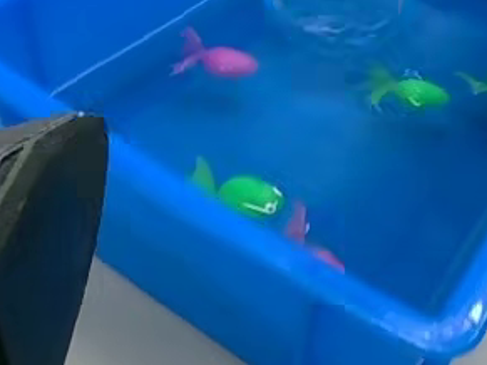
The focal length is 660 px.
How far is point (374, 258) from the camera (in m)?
0.23
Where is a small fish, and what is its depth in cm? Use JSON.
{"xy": [230, 62], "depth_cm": 29.1}
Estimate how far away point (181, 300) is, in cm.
21.1
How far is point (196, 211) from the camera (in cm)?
16.3
